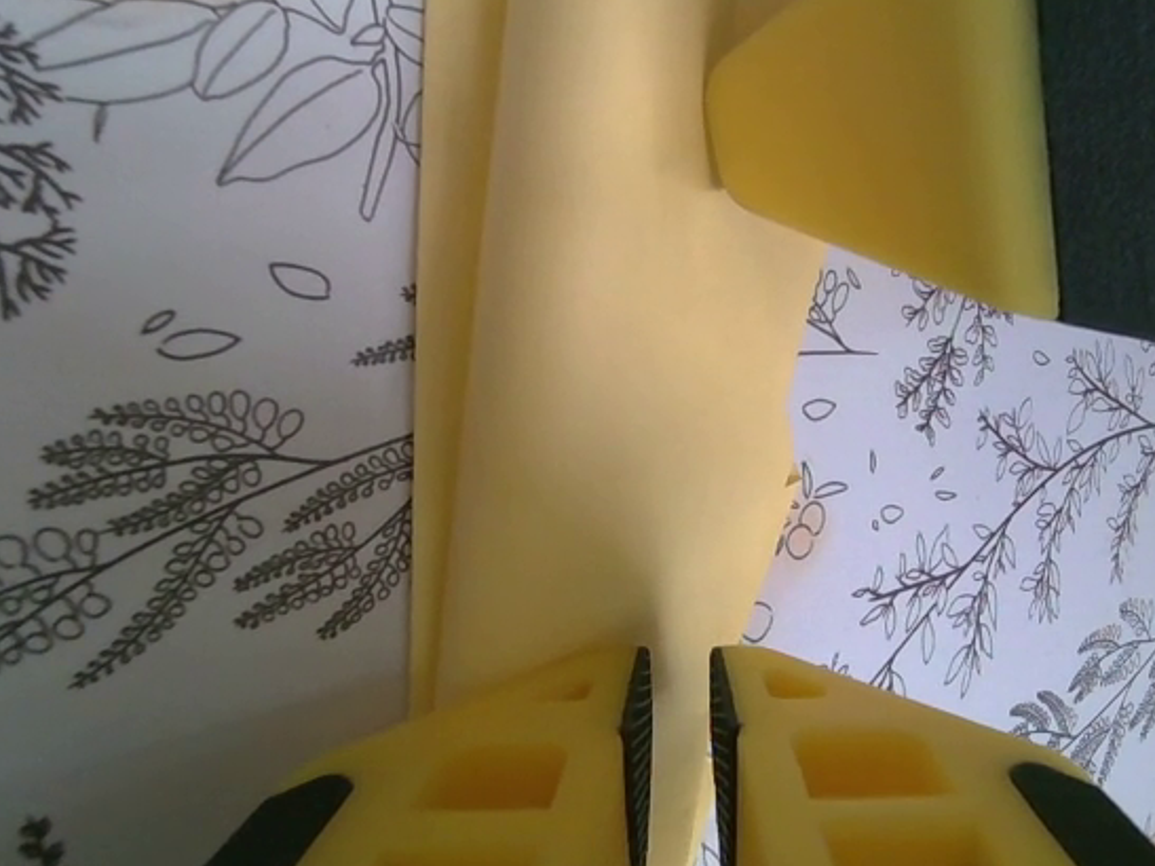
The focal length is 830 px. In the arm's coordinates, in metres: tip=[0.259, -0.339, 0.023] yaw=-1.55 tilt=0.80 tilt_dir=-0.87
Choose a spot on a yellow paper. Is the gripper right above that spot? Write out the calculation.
Yellow paper: pixel (619, 505)
Going straight down, the gripper lands at: (653, 668)
Error right in the image: about -0.006 m
Error up in the image: about 0.020 m
Image right, in the arm's axes = (cos(yaw), sin(yaw)) = (cos(-1.55), sin(-1.55)) = (0.021, -1.000)
Image up, in the arm's axes = (-sin(yaw), cos(yaw)) = (1.000, 0.021)
Move = error right * image right + error up * image up = -0.006 * (0.021, -1.000) + 0.020 * (1.000, 0.021) = (0.020, 0.006) m
Target = tip + move = (0.259, -0.339) + (0.020, 0.006) = (0.279, -0.333) m
Distance to move = sqrt(0.020^2 + 0.006^2) = 0.021 m
Lined up (within 0.02 m)? 0.021 >= 0.02, so no
